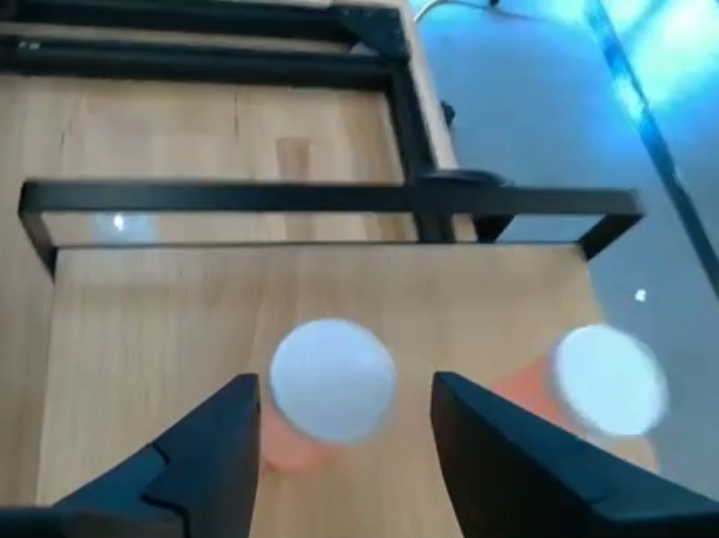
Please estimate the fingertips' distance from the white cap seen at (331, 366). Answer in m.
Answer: 0.008 meters.
